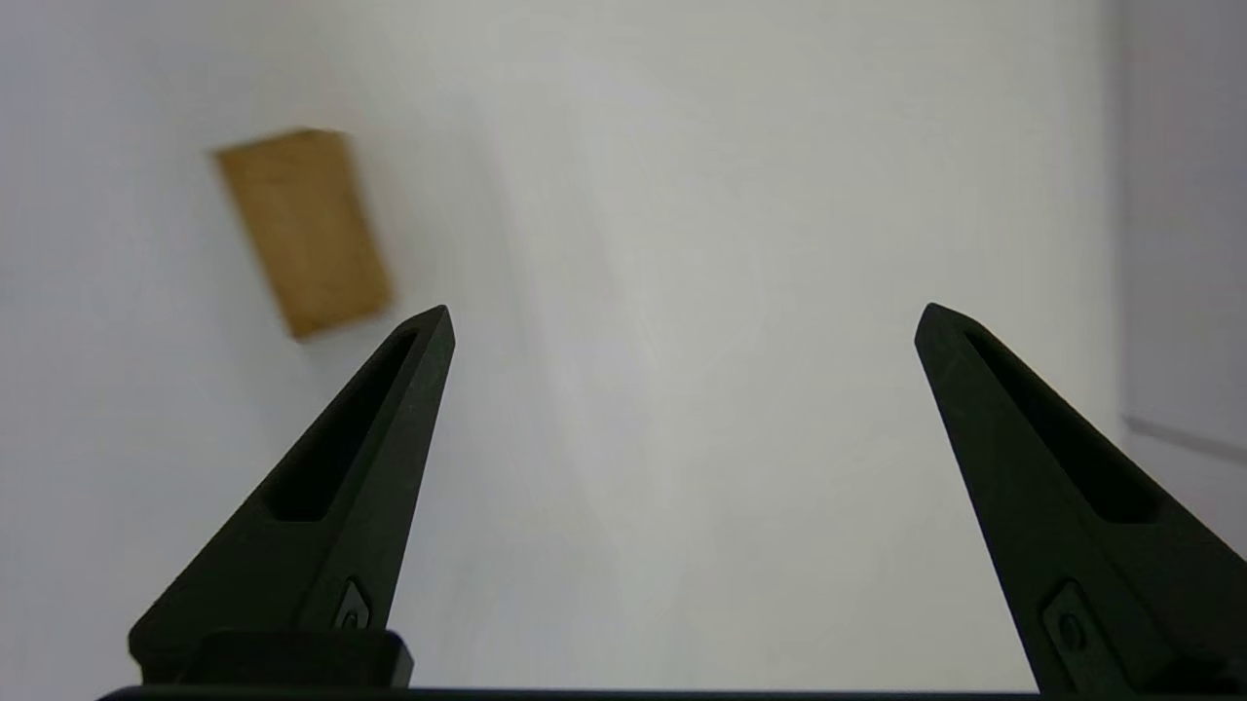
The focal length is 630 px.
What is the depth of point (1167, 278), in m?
0.319
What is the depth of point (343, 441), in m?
0.094
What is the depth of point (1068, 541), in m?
0.080
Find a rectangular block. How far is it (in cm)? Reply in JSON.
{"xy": [287, 171], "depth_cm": 16.4}
